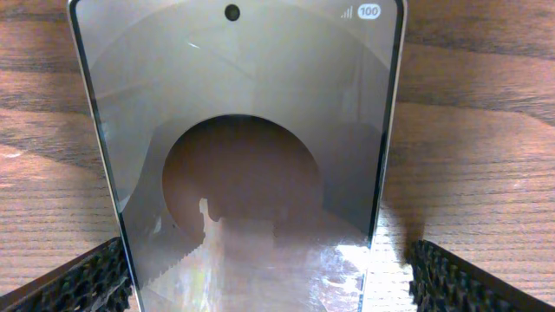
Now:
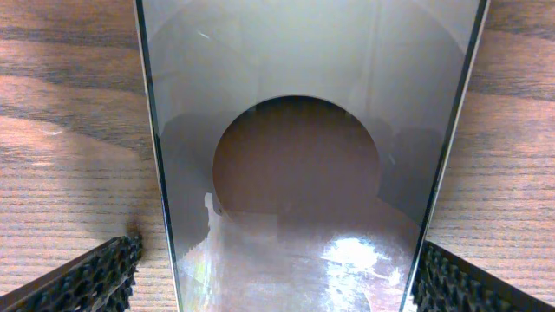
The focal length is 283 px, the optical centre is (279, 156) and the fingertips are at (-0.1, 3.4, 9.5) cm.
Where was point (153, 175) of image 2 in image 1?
[108, 192]
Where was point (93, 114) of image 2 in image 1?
[48, 137]
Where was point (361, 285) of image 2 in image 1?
[317, 293]
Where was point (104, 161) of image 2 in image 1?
[63, 181]
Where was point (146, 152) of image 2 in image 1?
[102, 171]
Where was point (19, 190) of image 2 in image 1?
out of view
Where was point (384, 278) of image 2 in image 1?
[338, 286]
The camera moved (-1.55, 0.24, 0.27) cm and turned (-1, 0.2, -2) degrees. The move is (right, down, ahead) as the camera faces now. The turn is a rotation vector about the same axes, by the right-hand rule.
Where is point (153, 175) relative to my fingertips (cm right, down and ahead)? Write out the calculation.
Same point in image 1: (108, 192)
Lens distortion: small
Without the rotation = (108, 192) rotated by (1, -0.2, 2) degrees = (106, 181)
Parallax in x = 106 − 153 = -47 px
Pixels from centre = 106 − 279 = -173 px
Depth = (focal length × move right − pixels from centre × move ahead) / parallax = (283 × (-1.55) − (-173) × 0.27) / (-47) = (-438.65 − (-46.71)) / (-47) = -391.94 / (-47) = 8.3 cm
Right of the camera = (x − centre x) × depth / focal length = (153 − 279) × 8.3 / 283 = -3.7 cm
Down from the camera = (y − centre y) × depth / focal length = (175 − 156) × 8.3 / 283 = 0.6 cm
Offset = (right, down, depth) − fingertips = (-3.7, 0.6, 8.3) − (-0.1, 3.4, 9.5) = (-3.6, -2.8, -1.2) cm
Between the fingers? no
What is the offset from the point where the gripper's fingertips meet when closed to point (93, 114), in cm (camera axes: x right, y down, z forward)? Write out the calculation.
Same point in image 1: (48, 137)
Lens distortion: small
Without the rotation = (48, 137) rotated by (1, -0.2, 2) degrees = (47, 124)
Parallax in x = 47 − 93 = -46 px
Pixels from centre = 47 − 279 = -232 px
Depth = (focal length × move right − pixels from centre × move ahead) / parallax = (283 × (-1.55) − (-232) × 0.27) / (-46) = (-438.65 − (-62.64)) / (-46) = -376.01 / (-46) = 8.2 cm
Right of the camera = (x − centre x) × depth / focal length = (93 − 279) × 8.2 / 283 = -5.4 cm
Down from the camera = (y − centre y) × depth / focal length = (114 − 156) × 8.2 / 283 = -1.2 cm
Offset = (right, down, depth) − fingertips = (-5.4, -1.2, 8.2) − (-0.1, 3.4, 9.5) = (-5.3, -4.6, -1.3) cm
Between the fingers? no
